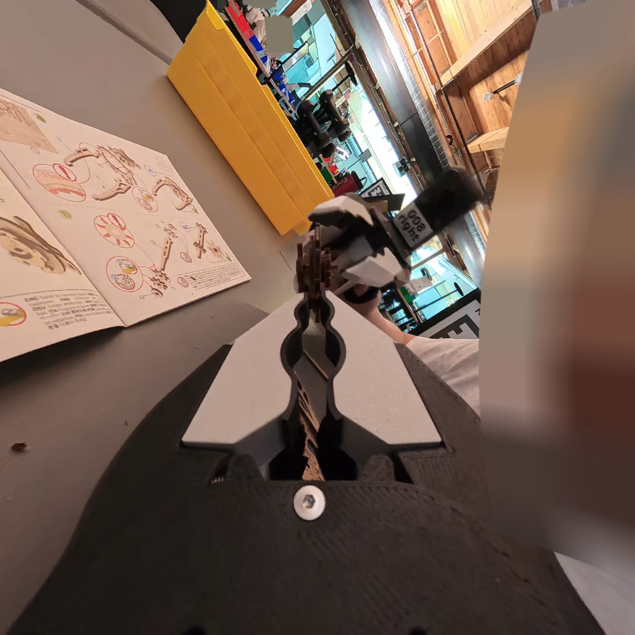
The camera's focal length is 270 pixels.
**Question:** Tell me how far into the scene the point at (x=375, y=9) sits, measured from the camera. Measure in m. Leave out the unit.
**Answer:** 4.327

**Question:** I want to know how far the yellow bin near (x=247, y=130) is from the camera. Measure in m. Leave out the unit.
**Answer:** 0.385

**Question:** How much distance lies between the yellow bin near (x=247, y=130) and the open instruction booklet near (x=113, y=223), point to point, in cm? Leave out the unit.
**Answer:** 30.9

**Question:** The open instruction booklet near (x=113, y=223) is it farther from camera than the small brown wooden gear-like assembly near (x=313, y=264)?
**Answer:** Yes.

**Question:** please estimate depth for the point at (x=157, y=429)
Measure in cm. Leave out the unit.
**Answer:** 6.8

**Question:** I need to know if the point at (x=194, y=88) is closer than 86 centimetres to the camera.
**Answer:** Yes.

